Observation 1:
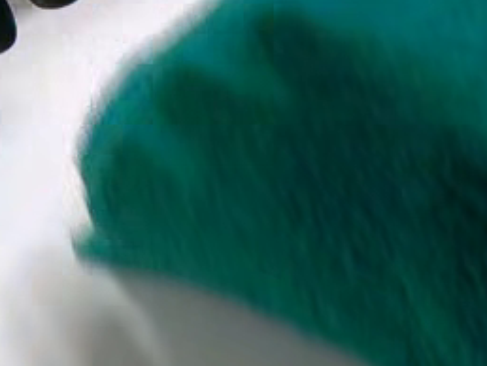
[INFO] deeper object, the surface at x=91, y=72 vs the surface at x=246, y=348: surface at x=91, y=72
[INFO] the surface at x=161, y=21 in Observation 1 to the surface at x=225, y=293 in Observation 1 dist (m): 0.262
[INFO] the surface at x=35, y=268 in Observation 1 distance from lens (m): 0.257
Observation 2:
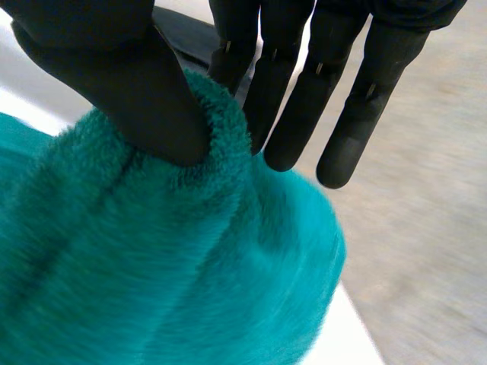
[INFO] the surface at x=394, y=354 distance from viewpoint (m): 0.528
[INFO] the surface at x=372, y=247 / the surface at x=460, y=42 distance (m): 0.476
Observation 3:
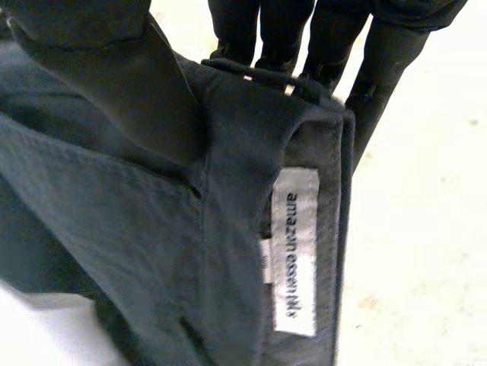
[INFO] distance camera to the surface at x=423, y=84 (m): 0.604
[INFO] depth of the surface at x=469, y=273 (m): 0.566
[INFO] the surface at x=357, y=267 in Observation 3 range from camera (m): 0.633
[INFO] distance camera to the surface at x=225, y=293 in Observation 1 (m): 0.206
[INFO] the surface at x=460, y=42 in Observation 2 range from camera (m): 0.632
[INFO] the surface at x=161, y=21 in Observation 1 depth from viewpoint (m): 0.434
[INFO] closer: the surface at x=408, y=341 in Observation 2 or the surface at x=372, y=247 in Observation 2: surface at x=408, y=341 in Observation 2
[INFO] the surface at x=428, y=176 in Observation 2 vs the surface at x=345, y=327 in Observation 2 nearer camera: surface at x=345, y=327 in Observation 2
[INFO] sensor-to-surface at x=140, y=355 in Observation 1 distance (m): 0.199
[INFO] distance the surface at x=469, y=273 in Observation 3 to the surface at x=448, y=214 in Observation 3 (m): 0.115
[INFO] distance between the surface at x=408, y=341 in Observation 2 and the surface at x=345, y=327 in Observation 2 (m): 0.131
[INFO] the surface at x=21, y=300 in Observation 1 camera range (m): 0.243
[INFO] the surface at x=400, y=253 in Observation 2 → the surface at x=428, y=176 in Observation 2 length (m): 0.162
